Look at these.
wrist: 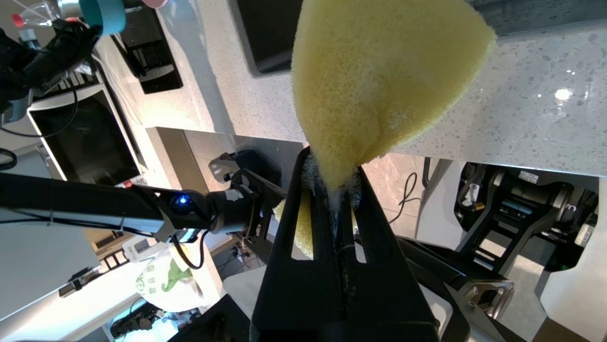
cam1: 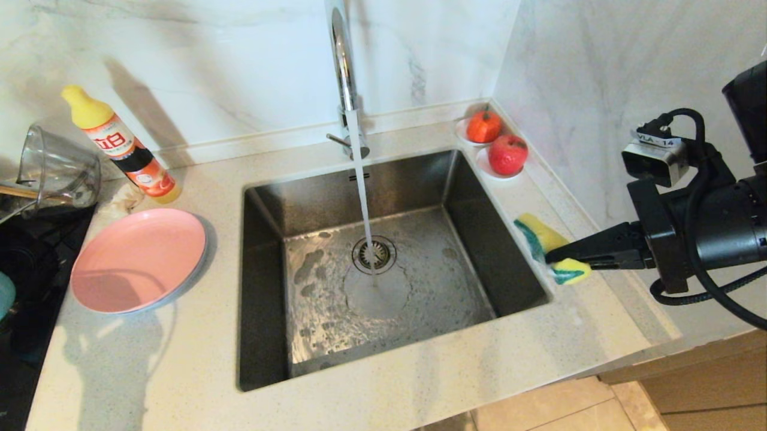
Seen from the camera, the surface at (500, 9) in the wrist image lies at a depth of 36 cm.
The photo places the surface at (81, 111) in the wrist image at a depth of 120 cm.
